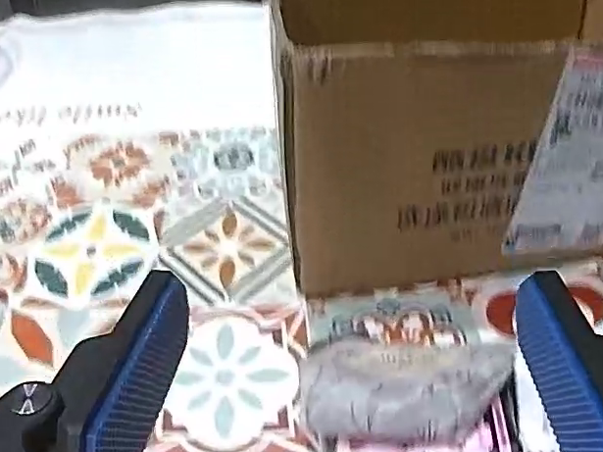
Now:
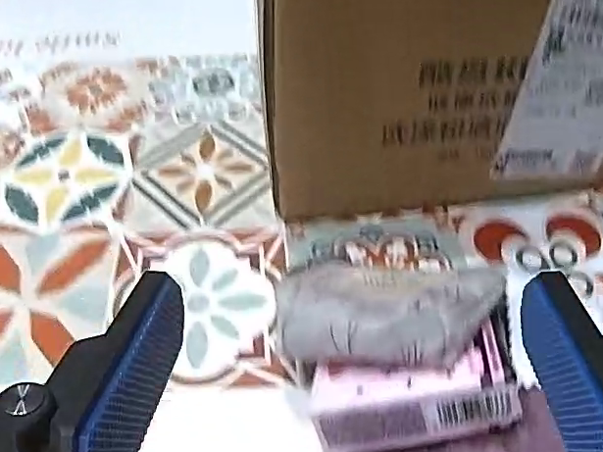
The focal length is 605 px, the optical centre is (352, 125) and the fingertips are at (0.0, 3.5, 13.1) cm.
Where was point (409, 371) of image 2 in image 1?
[424, 446]
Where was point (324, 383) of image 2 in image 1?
out of view
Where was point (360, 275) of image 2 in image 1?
[378, 351]
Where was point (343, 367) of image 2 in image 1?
[363, 442]
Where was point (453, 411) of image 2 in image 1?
out of view
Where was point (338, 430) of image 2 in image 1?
out of view
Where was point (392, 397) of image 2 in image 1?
out of view
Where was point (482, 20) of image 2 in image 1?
[492, 110]
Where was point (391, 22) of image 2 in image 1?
[405, 115]
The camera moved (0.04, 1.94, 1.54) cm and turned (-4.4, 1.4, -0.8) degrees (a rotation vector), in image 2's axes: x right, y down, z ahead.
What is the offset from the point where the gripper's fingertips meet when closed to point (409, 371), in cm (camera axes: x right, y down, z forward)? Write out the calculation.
Same point in image 1: (424, 446)
Lens distortion: too large to triangulate
Depth by eye ≈ 19.4 cm
Right of the camera ≈ 2.0 cm
Down from the camera ≈ 8.4 cm
From the fingertips = (right, down, depth) - fingertips = (2.0, 8.4, 19.4) - (0.0, 3.5, 13.1) = (2.0, 4.9, 6.3) cm
Between the fingers? no
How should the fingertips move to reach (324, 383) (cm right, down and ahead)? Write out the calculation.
Same point in image 1: out of view, so can't triangulate
Depth by eye ≈ 19.7 cm
Right of the camera ≈ -1.0 cm
Down from the camera ≈ 9.0 cm
From the fingertips = (right, down, depth) - fingertips = (-1.0, 9.0, 19.7) - (0.0, 3.5, 13.1) = (-1.0, 5.5, 6.6) cm
Between the fingers? no
